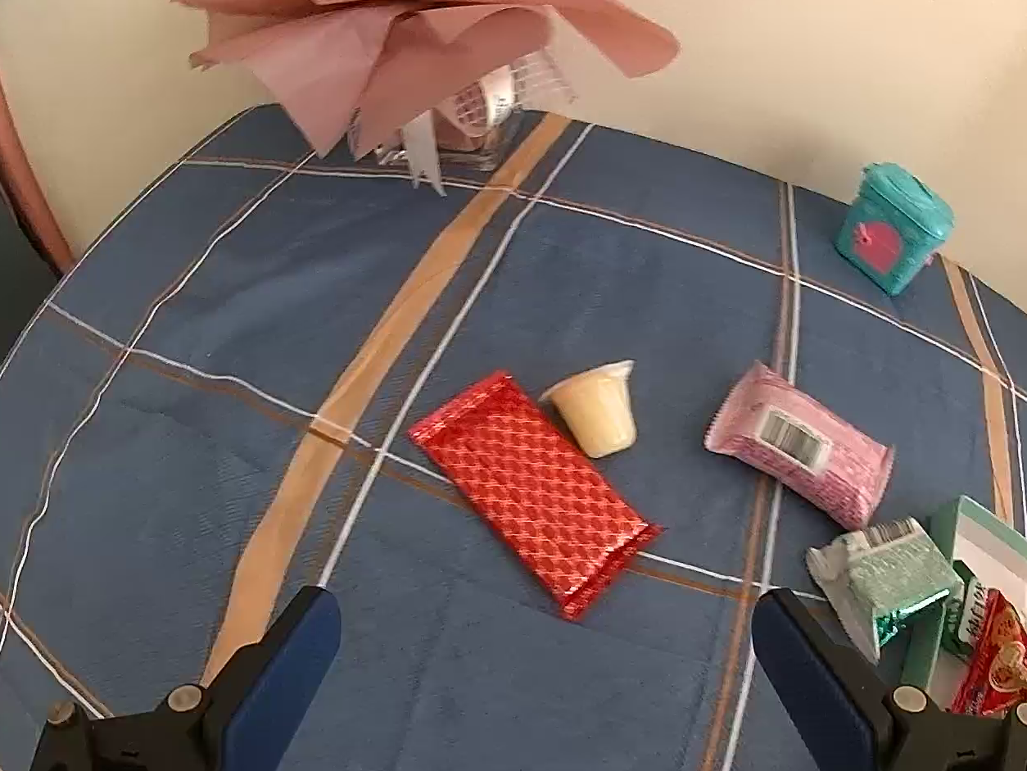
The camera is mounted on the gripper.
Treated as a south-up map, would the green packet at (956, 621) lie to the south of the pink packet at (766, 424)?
No.
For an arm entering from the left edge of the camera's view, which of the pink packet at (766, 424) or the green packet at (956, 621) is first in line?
The pink packet.
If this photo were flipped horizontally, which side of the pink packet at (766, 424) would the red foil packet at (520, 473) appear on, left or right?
Right.
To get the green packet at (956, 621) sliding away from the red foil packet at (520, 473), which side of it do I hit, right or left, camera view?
Left.
